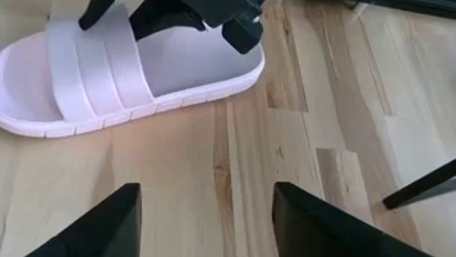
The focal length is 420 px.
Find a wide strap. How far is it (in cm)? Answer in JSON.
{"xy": [98, 78], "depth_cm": 32.1}
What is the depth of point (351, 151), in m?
0.405
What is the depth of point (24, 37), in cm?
39.0
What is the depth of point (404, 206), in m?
0.385
